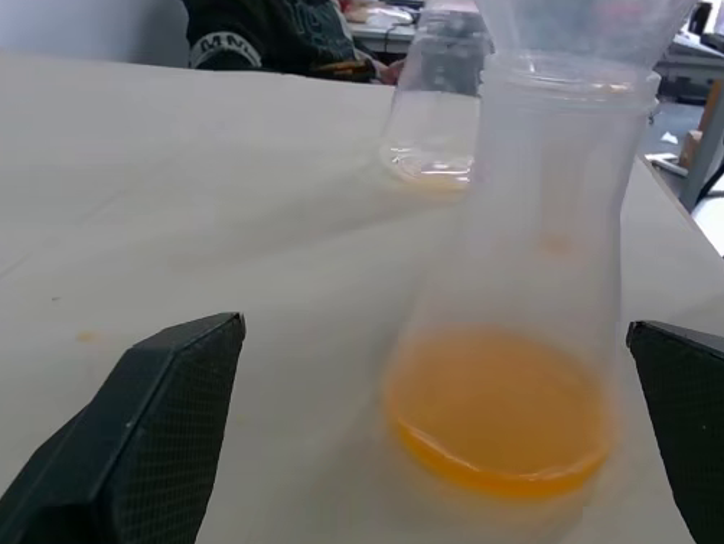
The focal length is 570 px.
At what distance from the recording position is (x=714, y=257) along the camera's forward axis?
334 mm

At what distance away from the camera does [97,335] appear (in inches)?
9.57

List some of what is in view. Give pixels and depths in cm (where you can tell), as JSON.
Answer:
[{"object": "person", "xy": [276, 16], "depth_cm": 100.1}, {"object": "bottle", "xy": [519, 270]}]

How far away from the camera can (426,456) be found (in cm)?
18.2

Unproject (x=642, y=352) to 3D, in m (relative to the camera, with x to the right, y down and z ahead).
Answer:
(0.049, 0.014, 0.095)

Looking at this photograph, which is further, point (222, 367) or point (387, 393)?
point (387, 393)

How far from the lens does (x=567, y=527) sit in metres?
0.162

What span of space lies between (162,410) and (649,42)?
126 mm

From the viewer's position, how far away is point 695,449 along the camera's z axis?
3.01 inches

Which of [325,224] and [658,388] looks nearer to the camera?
[658,388]

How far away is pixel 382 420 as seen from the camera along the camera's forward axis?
0.195 m

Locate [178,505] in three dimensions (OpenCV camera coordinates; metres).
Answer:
(-0.023, 0.029, 0.071)

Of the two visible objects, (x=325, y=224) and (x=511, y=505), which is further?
(x=325, y=224)

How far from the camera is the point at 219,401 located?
0.292 feet

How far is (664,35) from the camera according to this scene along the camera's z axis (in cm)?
12.6

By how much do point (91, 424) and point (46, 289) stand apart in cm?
23.9

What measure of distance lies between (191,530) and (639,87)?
0.128 metres

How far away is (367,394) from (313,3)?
104.1 cm
